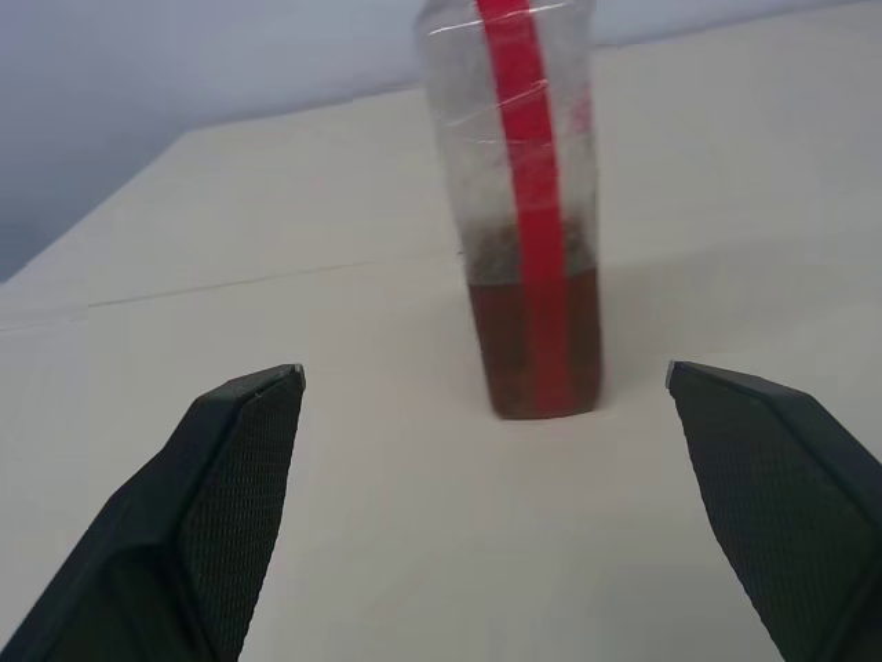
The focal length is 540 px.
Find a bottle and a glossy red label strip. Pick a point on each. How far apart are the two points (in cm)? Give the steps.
Bottle: at (503, 61), depth ≈ 13.7 cm
Glossy red label strip: at (510, 28), depth ≈ 13.3 cm
Offset in the image plane ≈ 0.7 cm
Depth offset = 13.7 − 13.3 = 0.4 cm
Distance = √(offset in the image plane² + depth offset²) = √(0.7² + 0.4²) = 0.8 cm
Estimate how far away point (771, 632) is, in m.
0.071
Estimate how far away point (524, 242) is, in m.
0.161
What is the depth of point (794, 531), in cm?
6.7
